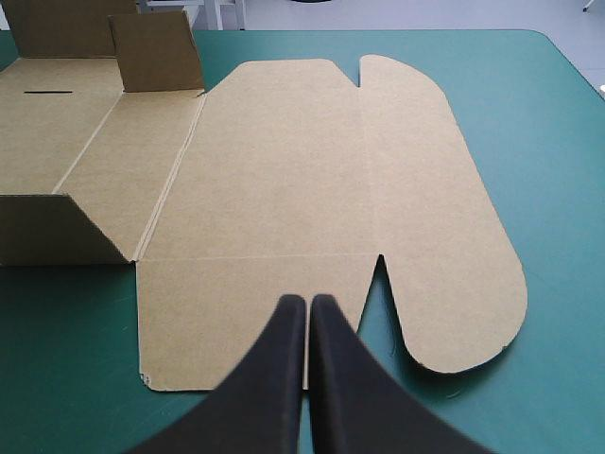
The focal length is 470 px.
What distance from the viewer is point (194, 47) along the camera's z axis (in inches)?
20.83

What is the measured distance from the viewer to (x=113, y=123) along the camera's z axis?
50.6 cm

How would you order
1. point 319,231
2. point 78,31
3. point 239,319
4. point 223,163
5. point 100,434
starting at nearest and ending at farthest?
point 100,434 → point 239,319 → point 319,231 → point 223,163 → point 78,31

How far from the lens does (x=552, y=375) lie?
283mm

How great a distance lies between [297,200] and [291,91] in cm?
20.5

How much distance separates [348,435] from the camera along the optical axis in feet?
0.207

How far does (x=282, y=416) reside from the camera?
0.223 ft

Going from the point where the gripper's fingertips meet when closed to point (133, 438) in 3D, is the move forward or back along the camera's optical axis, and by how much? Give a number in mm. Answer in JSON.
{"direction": "forward", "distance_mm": 134}

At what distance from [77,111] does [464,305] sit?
0.451m

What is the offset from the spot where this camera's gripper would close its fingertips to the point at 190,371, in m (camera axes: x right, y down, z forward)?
(-0.068, 0.068, 0.161)

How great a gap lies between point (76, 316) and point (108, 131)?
0.237 metres

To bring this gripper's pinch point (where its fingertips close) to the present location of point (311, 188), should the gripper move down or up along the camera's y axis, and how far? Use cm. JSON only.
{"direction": "up", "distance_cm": 4.7}

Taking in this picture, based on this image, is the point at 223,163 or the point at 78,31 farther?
the point at 78,31

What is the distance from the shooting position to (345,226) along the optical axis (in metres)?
0.379

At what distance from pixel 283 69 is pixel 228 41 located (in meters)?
0.128

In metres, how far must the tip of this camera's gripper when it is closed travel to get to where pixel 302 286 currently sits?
0.211

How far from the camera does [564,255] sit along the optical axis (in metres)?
0.357

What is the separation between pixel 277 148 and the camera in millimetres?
468

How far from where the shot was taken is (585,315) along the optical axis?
1.039ft

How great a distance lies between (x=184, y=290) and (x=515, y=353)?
0.221 m

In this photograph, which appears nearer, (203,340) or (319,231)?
(203,340)

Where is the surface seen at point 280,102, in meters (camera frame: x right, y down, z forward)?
(-0.024, -0.118, 0.541)

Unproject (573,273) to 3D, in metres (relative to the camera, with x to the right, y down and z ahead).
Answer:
(0.199, 0.050, 0.344)

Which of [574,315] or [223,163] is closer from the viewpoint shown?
[574,315]

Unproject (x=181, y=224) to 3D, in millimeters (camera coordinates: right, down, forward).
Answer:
(-98, 16, 383)

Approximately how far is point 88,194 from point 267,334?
0.366m

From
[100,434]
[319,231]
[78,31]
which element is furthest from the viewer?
[78,31]
